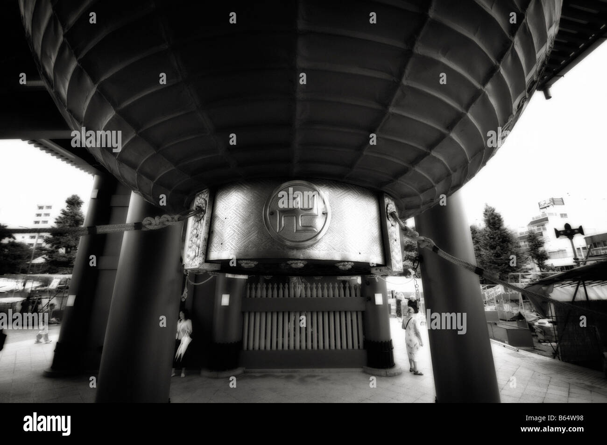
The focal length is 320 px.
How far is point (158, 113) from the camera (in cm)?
206.9
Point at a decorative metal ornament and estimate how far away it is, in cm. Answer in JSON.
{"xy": [297, 214], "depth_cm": 239.9}
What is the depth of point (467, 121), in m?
2.132
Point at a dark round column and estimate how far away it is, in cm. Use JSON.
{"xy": [461, 299], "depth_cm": 426.9}
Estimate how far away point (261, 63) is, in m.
1.890
